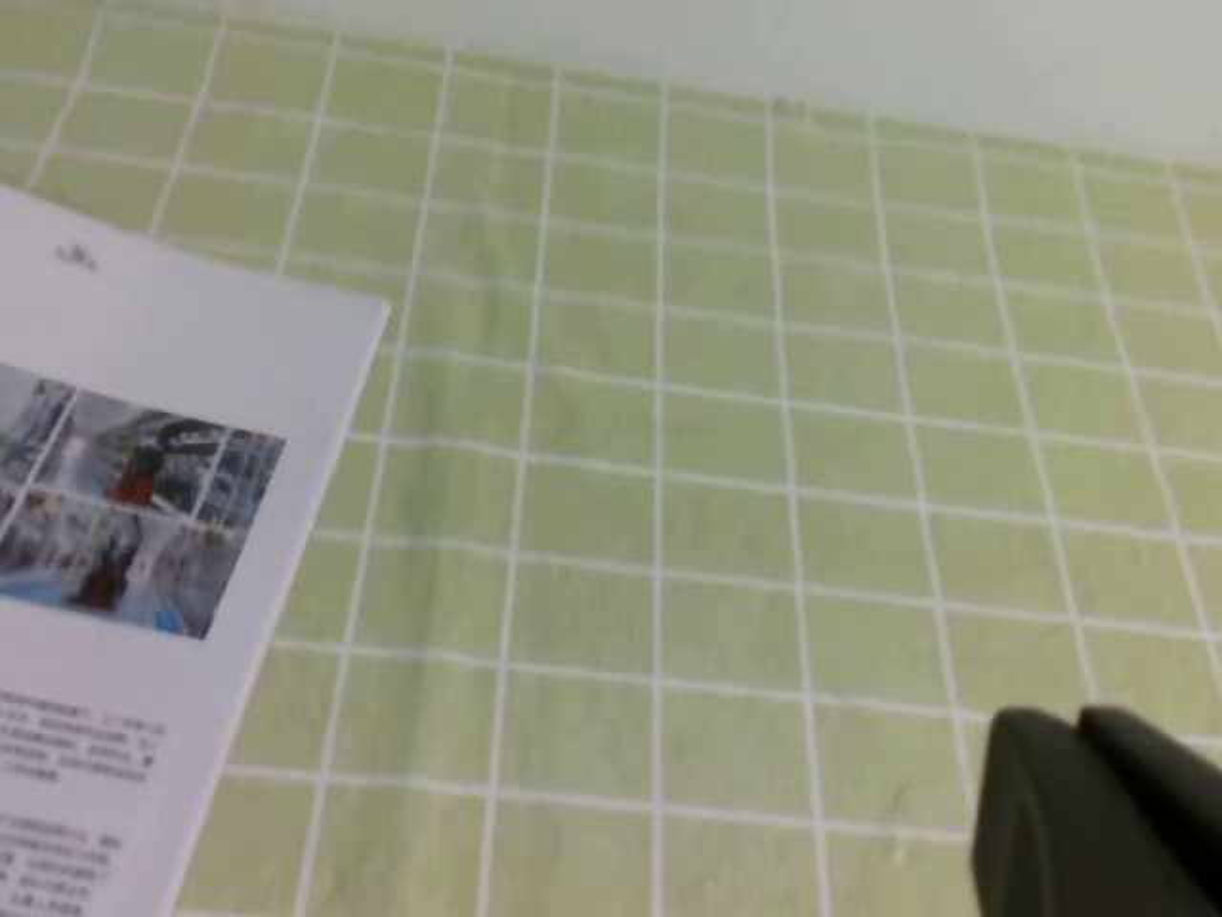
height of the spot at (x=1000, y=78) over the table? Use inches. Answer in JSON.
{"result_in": 1.1}
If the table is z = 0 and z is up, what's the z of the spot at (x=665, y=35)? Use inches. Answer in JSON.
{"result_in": 0.9}
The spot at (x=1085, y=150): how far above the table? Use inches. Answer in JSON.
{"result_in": 0.0}
